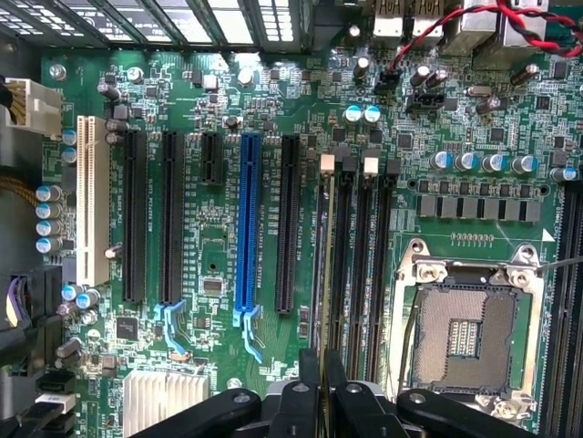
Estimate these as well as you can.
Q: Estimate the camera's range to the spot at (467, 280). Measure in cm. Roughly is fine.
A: The spot at (467, 280) sits 19 cm from the camera.
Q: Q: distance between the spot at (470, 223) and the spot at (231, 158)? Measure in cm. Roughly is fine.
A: The distance separating the spot at (470, 223) and the spot at (231, 158) is roughly 13 cm.
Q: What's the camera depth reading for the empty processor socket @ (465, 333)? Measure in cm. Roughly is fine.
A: The depth of the empty processor socket @ (465, 333) is 19 cm.
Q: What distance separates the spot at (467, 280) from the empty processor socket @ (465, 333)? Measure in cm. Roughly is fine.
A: Measured point to point, the spot at (467, 280) and the empty processor socket @ (465, 333) are 3 cm apart.
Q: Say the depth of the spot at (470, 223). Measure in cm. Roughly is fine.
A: The spot at (470, 223) sits 19 cm from the camera.
